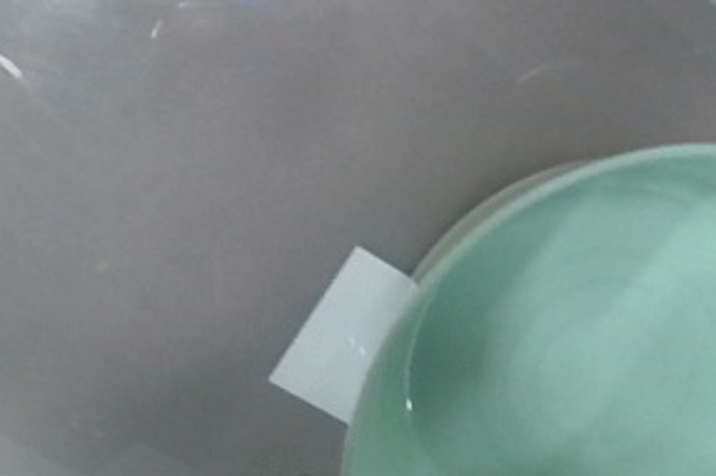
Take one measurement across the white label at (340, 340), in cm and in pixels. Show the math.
True size ≈ 3.5 cm
Edges: (308, 401), (383, 260)
Size in pixels = √((383 − 308)² + (401 − 260)²) = 160 px
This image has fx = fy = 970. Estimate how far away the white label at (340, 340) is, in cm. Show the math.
Depth = focal length × true size / size in pixels = 970 × 3.5 / 160 = 21.2 cm
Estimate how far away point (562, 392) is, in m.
0.214
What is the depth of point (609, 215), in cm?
20.5
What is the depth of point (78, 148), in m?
0.187
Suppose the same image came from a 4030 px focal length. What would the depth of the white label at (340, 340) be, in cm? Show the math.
Depth = focal length × true size / size in pixels = 4030 × 3.5 / 160 = 88.2 cm
